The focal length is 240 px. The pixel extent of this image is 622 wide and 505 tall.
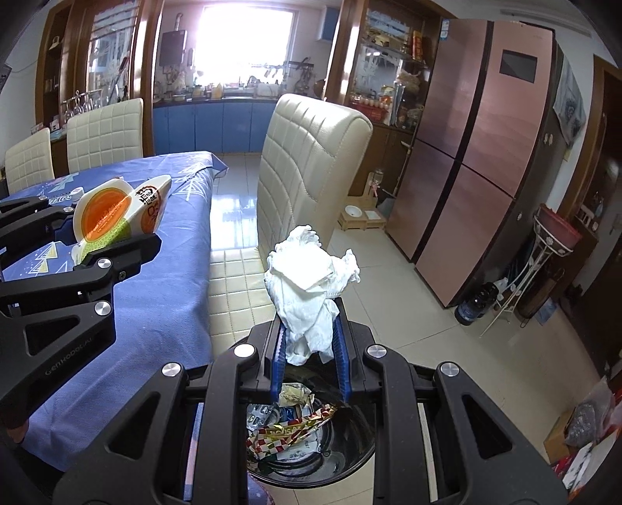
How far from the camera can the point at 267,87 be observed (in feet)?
9.376

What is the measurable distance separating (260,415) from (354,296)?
3.231 feet

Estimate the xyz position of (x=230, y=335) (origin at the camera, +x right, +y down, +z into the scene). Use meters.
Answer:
(-0.196, 0.212, 0.544)

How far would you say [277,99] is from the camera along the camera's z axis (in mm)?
2767

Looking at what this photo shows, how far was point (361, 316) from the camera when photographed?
1.209 meters

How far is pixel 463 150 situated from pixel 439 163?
0.204 metres

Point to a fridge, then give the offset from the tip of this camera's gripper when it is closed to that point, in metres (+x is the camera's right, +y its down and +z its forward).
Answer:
(474,175), offset (0.867, -0.428, 0.875)

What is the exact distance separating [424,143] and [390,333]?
118.0 cm

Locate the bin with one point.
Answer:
[311,462]

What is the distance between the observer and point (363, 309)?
1.241 m

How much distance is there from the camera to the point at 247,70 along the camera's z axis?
2599 mm

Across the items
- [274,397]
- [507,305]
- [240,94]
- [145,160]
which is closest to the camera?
[274,397]

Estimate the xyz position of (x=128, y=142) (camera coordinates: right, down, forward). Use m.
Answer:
(-0.677, -0.399, 0.634)

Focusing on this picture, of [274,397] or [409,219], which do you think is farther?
[409,219]

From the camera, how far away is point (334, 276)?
0.113 metres

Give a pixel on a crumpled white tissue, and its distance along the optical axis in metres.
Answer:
(309, 280), 0.105 metres

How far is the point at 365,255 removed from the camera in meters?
1.621

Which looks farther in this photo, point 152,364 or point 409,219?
point 409,219

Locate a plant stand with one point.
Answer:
[546, 243]

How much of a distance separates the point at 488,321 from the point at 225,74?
13.172ft

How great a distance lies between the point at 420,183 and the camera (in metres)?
1.425
